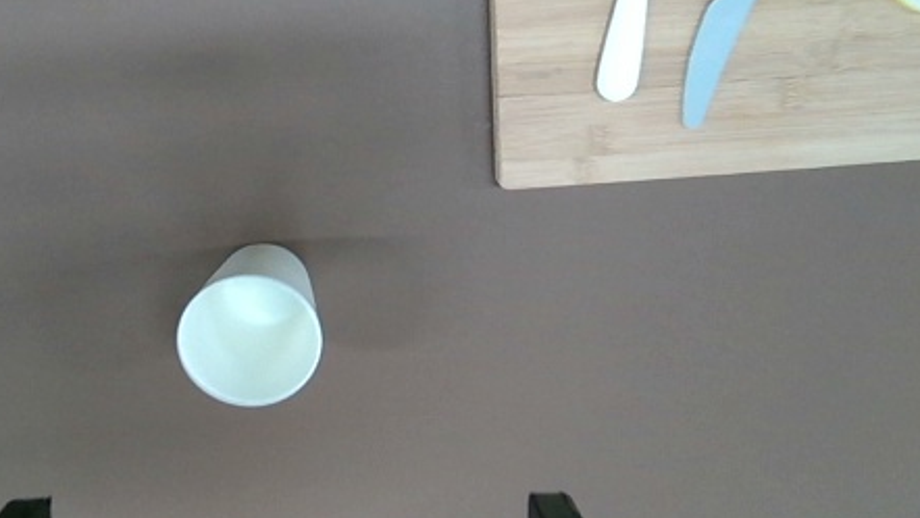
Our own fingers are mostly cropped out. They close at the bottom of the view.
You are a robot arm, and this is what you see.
Determine whether the gripper is lined up with the white cup to a tolerance of 2.8 centimetres. Reply YES or NO.
Answer:
NO
How much farther forward along the gripper's pointing direction is the white cup than the fingertips?
Answer:
approximately 32.6 centimetres
